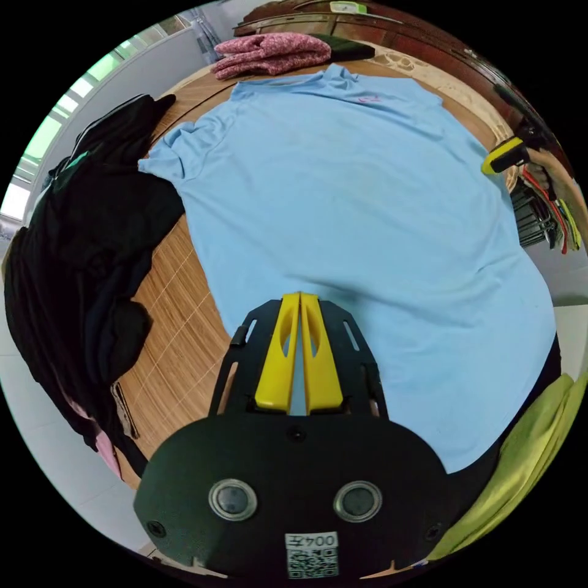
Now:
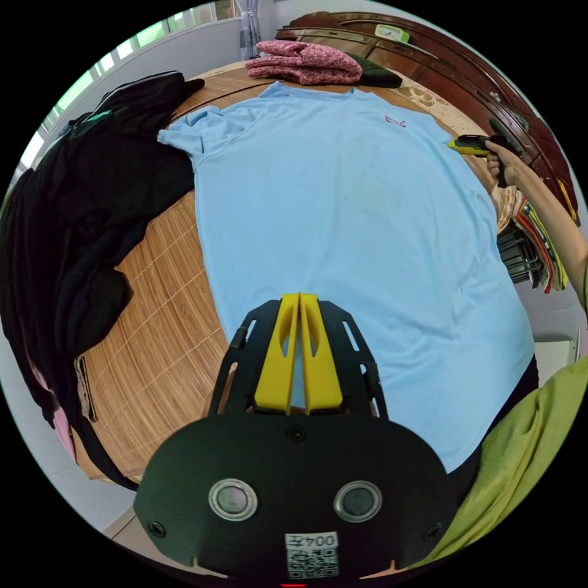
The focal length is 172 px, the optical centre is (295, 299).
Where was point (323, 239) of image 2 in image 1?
[319, 240]
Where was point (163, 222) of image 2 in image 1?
[166, 248]
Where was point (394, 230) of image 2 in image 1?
[393, 216]
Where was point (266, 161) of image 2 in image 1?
[250, 168]
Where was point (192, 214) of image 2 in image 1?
[189, 237]
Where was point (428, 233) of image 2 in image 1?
[432, 212]
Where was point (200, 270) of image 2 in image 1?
[208, 290]
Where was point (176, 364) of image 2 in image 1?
[203, 379]
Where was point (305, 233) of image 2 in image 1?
[301, 238]
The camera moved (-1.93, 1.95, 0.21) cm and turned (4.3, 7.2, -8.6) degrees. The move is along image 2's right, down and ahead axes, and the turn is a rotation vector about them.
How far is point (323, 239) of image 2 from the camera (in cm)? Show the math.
Same point in image 1: (319, 240)
Lens distortion: small
With the camera's turn undone = (319, 240) rotated by (-4.3, -7.2, 8.6) degrees = (304, 257)
Disparity in x = 304 - 323 = -19 px
Pixels from centre = 304 - 295 = 9 px
Depth = (focal length * move right - pixels from centre * move ahead) / disparity = (172 * (-1.93) - 9 * 0.21) / (-19) = (-331.96 - 1.89) / (-19) = -333.85 / (-19) = 17.6 cm
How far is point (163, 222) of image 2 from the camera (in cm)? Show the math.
Same point in image 1: (166, 248)
Lens distortion: too large to triangulate
Depth ≈ 19.0 cm
